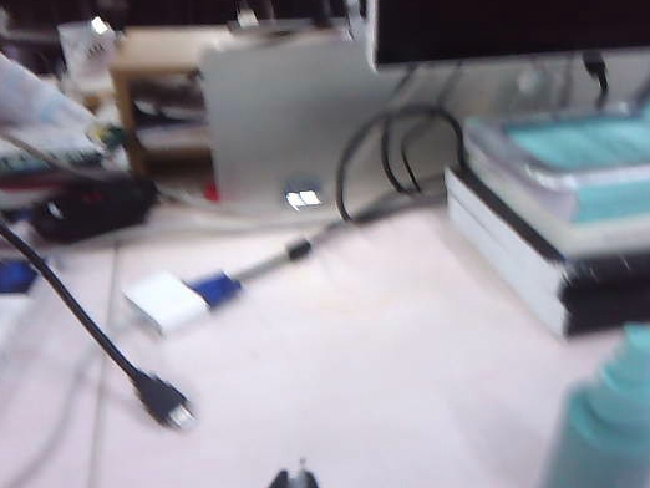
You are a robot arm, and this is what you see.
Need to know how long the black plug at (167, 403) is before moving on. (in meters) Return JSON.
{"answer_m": 0.044}
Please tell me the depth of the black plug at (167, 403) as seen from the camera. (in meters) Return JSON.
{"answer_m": 0.345}
